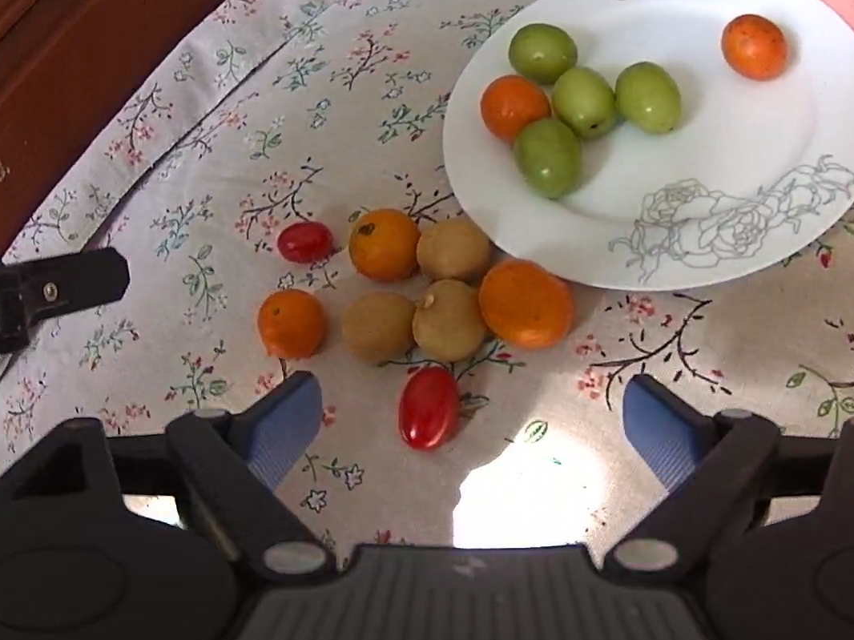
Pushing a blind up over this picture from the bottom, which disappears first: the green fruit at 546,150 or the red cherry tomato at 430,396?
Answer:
the red cherry tomato
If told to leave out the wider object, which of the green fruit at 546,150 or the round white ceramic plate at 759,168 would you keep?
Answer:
the green fruit
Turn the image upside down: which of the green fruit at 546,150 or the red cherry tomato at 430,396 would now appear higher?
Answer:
the red cherry tomato
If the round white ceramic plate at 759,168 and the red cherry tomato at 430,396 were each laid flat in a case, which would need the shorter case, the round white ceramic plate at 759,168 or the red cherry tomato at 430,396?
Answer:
the red cherry tomato
